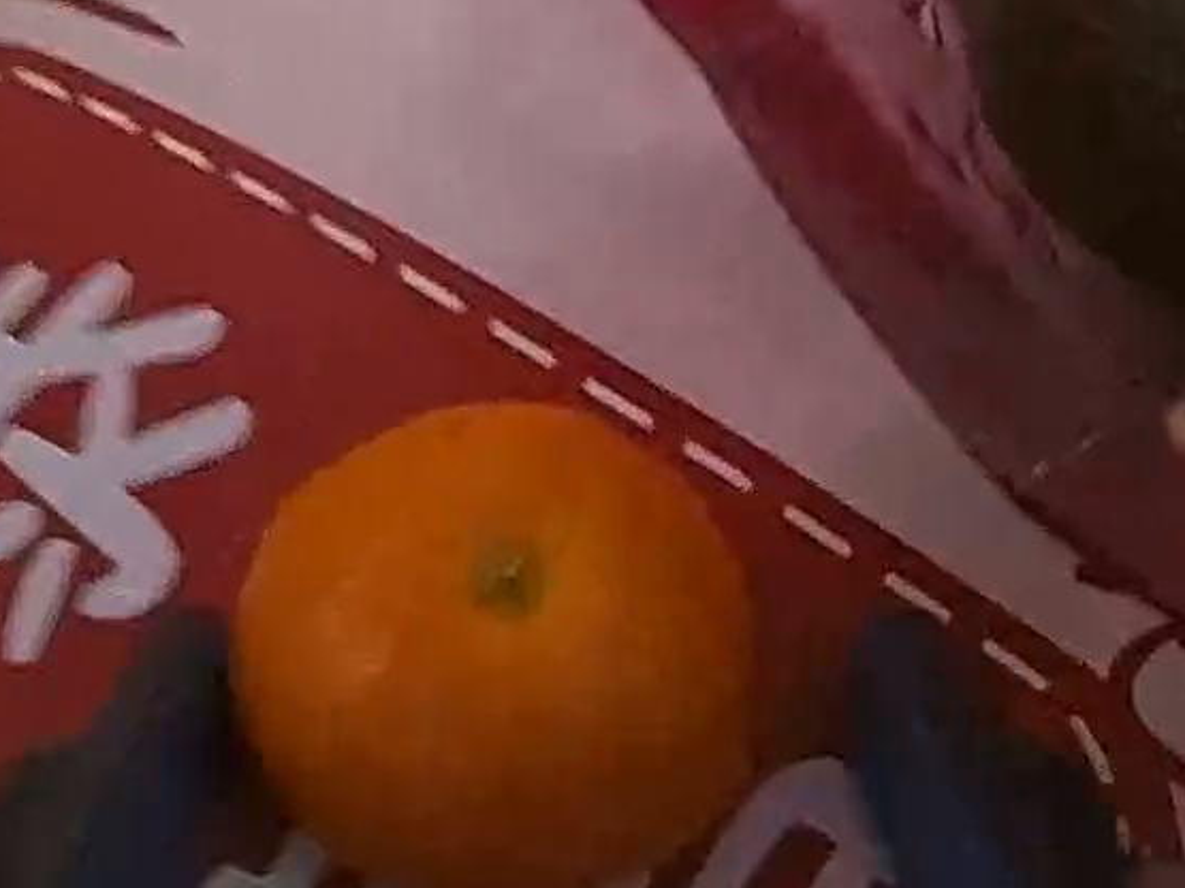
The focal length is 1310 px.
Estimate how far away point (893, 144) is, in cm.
8.1
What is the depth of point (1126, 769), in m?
0.123
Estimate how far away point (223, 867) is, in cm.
11.7
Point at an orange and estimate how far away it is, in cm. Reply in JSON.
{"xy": [494, 617], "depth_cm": 9.7}
